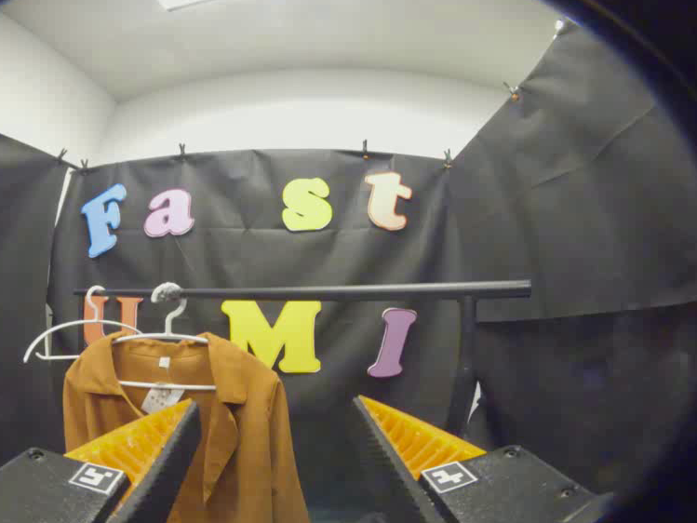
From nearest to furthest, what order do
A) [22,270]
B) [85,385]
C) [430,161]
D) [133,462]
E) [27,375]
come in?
[133,462]
[85,385]
[27,375]
[22,270]
[430,161]

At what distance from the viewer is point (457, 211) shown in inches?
45.84

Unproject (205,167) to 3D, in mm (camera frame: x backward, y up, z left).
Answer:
(-1121, 483, 591)

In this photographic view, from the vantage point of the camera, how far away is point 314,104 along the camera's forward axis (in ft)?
5.463

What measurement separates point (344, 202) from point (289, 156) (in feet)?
1.111

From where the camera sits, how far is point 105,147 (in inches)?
52.22

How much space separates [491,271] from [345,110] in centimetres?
139.9

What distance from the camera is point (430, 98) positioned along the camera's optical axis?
5.964 feet

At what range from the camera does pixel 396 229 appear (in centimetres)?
116.2

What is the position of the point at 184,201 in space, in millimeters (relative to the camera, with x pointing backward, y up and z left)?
(-1049, 294, 645)

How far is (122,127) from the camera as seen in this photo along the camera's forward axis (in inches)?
54.65

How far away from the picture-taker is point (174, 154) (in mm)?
1110

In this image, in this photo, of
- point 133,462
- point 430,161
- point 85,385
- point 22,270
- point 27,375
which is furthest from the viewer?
point 430,161

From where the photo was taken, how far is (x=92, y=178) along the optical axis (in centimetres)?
99.5

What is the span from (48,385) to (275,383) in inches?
40.42

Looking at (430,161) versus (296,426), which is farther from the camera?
(430,161)

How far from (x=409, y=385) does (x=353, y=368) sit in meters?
0.237

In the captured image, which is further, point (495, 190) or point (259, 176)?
point (259, 176)

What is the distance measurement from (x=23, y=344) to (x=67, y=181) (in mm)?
958

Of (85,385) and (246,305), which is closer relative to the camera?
(85,385)

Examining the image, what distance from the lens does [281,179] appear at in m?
1.166

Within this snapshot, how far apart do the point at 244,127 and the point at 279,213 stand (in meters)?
0.871

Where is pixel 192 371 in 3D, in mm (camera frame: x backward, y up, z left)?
(-404, -206, 248)
